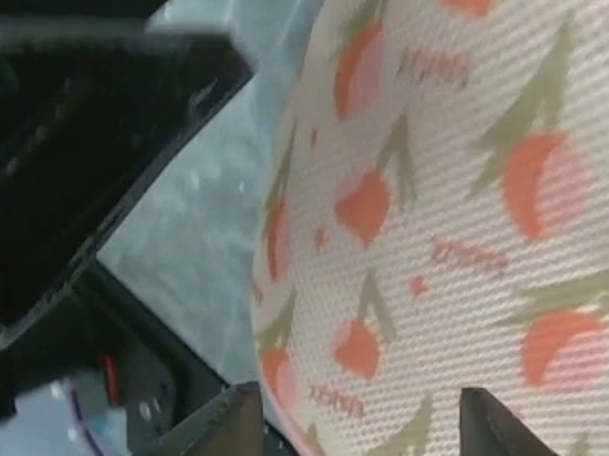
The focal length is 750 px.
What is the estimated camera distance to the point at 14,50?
151 mm

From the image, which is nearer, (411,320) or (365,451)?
(411,320)

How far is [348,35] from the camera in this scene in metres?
0.221

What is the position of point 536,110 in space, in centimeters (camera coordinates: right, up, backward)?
(5.6, 2.8, -17.7)

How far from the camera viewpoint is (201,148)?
0.363m

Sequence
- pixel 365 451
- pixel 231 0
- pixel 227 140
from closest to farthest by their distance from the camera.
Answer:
pixel 365 451 → pixel 231 0 → pixel 227 140

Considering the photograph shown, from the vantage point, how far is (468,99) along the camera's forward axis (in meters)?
0.189

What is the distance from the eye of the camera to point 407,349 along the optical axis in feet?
0.742

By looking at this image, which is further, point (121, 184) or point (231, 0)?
point (231, 0)

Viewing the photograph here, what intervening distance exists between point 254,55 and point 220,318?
0.143m

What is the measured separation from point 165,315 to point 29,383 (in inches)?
3.68

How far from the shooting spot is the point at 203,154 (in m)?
0.363

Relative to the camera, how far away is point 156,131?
170mm

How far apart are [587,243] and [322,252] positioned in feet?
0.292

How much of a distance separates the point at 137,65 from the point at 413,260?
0.094 meters

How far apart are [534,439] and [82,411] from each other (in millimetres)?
498

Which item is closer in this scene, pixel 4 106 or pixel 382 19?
pixel 4 106

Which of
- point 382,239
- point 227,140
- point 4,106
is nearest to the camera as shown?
point 4,106

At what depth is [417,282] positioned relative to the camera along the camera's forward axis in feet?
0.706

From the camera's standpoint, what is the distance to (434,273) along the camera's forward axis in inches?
8.30

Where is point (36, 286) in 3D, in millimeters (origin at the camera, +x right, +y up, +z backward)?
(-57, -13, -164)

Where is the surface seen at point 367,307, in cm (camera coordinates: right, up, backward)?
(2.0, -2.5, -23.1)
